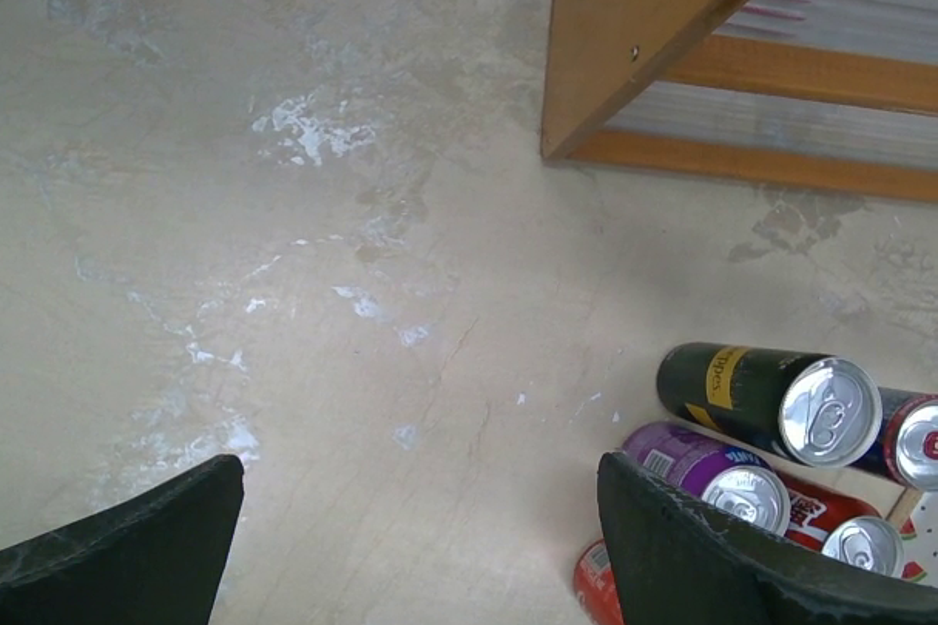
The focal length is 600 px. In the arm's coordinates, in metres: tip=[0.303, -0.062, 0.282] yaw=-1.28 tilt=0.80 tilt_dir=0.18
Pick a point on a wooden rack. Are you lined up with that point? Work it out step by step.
Wooden rack: pixel (631, 53)
Going straight down, the gripper lands at: (389, 387)
Gap right in the image ~ 0.099 m
Gap up in the image ~ 0.157 m
Image right, in the arm's axes = (cos(yaw), sin(yaw)) = (cos(-1.28), sin(-1.28)) = (0.287, -0.958)
Image up, in the arm's axes = (-sin(yaw), cos(yaw)) = (0.958, 0.287)
Move = gap right * image right + gap up * image up = 0.099 * (0.287, -0.958) + 0.157 * (0.958, 0.287) = (0.179, -0.050) m
Target = tip + move = (0.303, -0.062) + (0.179, -0.050) = (0.482, -0.112) m
Distance to move = sqrt(0.179**2 + (-0.050)**2) = 0.186 m
Lined up (within 0.02 m)? 0.186 >= 0.02, so no
